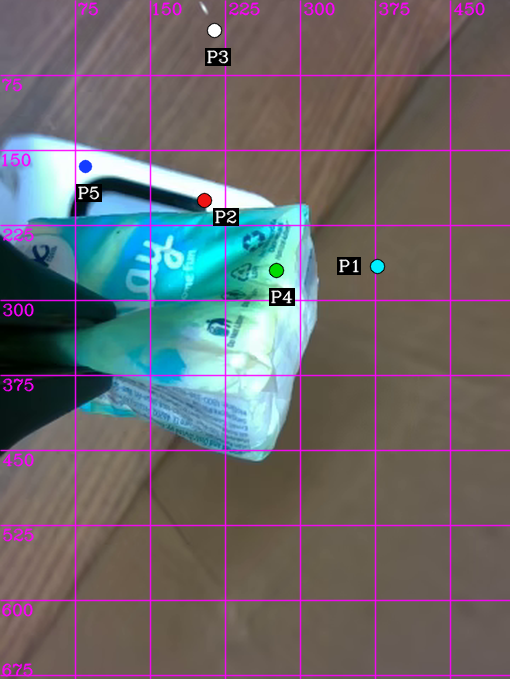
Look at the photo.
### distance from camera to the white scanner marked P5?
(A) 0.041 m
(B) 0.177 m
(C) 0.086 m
(B)

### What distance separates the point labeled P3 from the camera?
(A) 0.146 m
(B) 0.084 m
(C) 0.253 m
(C)

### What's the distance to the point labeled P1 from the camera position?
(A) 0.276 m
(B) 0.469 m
(A)

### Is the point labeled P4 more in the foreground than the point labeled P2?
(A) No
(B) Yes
(B)

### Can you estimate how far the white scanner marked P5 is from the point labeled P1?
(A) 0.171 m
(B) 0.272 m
(A)

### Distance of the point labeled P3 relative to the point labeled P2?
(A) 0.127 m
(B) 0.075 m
(A)

